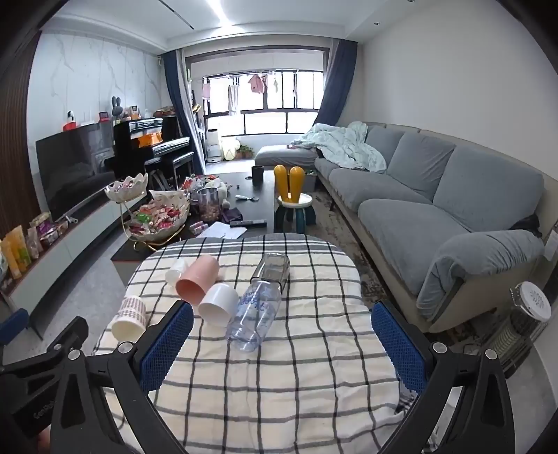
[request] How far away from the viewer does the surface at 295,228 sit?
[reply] ~161.9 cm
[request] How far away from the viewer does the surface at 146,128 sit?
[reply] ~210.3 cm
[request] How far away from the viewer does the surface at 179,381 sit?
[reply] ~26.7 cm
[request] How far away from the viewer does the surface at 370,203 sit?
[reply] ~112.1 cm
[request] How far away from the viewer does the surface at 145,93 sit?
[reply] ~212.9 cm
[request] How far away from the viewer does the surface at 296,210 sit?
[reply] ~155.8 cm
